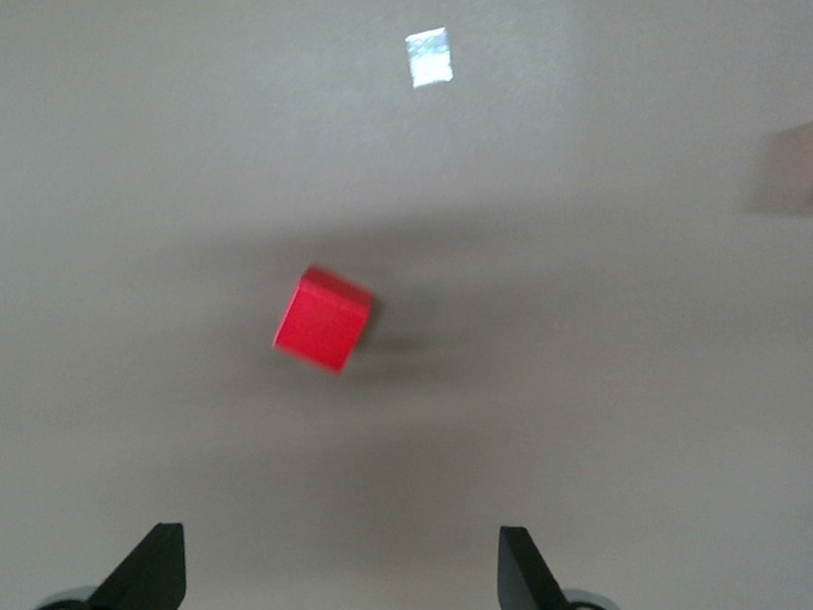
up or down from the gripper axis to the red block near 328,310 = Up.
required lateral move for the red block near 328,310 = Left.
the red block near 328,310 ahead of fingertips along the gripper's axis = 18 cm.
